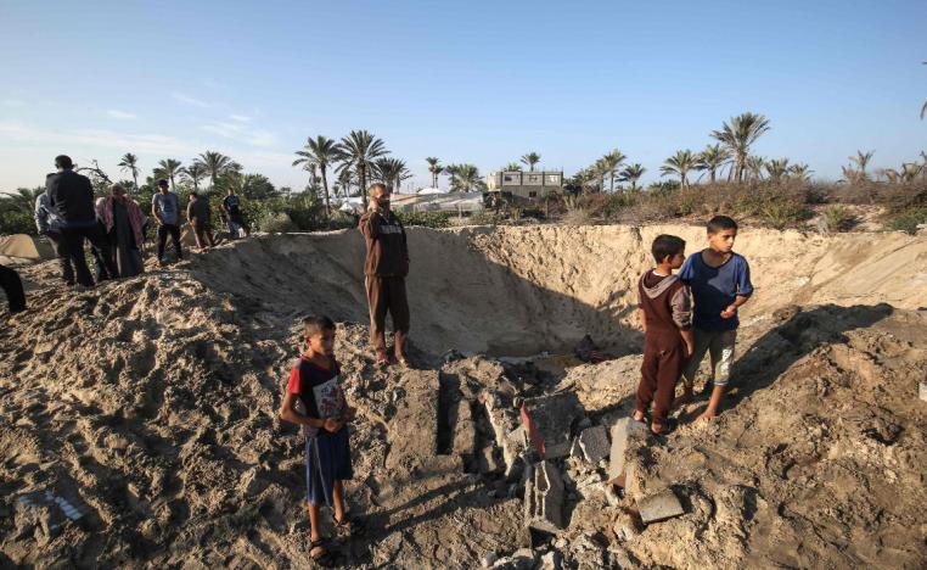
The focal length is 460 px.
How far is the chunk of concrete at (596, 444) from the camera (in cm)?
371.3
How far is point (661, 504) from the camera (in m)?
2.875
